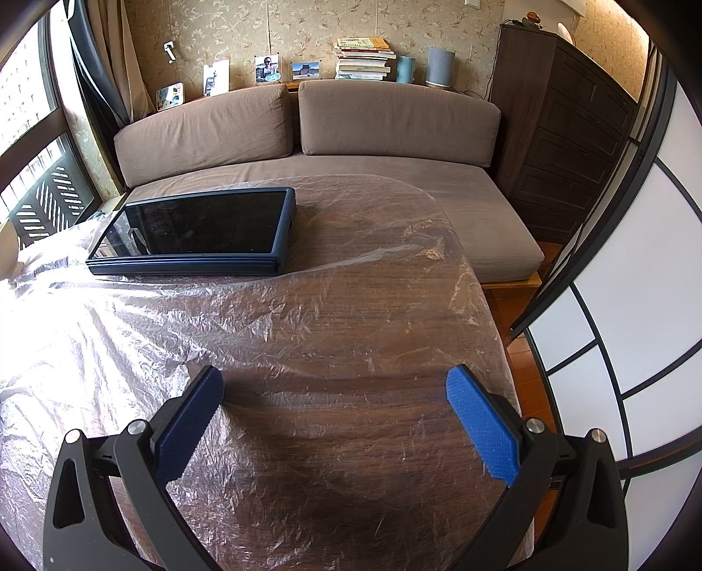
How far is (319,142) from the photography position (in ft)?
3.412

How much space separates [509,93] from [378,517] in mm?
1579

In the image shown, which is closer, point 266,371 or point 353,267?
point 266,371

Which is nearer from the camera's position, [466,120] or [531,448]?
[531,448]

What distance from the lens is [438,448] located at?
9.3 centimetres

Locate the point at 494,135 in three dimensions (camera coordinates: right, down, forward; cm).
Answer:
(75.6, -78.8, 98.2)

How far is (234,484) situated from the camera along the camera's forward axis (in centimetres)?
8.4

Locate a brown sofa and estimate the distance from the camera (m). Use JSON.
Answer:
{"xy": [351, 127], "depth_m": 0.990}

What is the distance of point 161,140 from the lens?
911 millimetres

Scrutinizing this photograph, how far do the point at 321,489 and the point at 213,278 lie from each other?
0.405 ft

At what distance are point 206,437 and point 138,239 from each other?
13.7cm

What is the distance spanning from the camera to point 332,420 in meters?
0.102

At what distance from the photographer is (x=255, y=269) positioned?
0.468 ft

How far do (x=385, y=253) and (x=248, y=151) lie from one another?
1160mm

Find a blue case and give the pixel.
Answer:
[198, 230]

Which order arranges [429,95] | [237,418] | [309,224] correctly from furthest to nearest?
1. [429,95]
2. [309,224]
3. [237,418]

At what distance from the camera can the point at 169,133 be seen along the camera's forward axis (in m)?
0.899

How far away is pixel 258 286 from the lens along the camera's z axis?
0.142m

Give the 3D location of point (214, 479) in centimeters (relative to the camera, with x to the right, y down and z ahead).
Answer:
(-5.2, 7.6, 8.4)

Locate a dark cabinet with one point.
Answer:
(566, 131)
